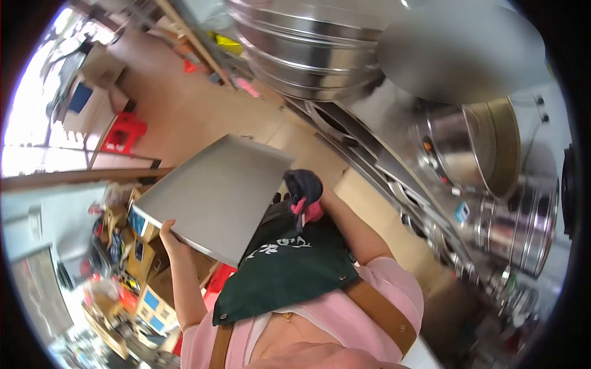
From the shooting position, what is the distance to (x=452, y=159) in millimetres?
430

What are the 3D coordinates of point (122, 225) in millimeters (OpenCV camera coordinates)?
(-957, 194, 755)

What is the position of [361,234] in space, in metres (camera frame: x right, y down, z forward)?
(0.167, 0.100, 0.406)

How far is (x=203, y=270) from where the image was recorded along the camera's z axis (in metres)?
1.029

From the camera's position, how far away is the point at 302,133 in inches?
50.60

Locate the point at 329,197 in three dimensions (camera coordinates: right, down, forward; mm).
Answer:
(91, 14, 416)

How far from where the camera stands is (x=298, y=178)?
39.5 cm

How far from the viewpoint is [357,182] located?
1.435 m

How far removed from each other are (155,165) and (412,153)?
1711 mm

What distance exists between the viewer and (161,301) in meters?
0.633

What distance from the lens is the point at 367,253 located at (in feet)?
1.323

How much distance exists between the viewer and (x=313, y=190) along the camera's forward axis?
0.392 meters

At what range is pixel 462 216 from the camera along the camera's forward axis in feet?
1.888

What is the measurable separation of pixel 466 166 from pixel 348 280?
1.879 feet
